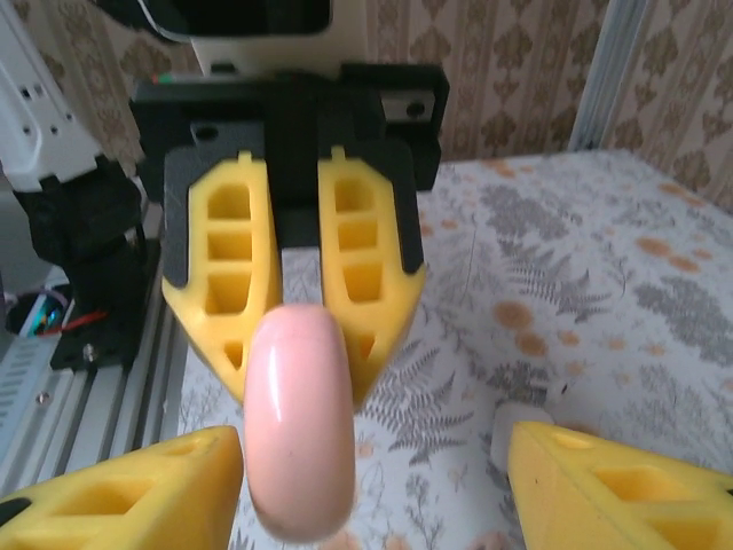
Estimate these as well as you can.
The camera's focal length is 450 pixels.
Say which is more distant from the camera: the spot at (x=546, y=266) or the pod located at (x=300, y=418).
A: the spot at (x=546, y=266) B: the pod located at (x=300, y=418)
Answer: A
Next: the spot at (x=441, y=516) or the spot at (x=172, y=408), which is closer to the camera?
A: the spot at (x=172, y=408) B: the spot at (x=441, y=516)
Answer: B
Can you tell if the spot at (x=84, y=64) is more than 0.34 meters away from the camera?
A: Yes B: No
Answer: A
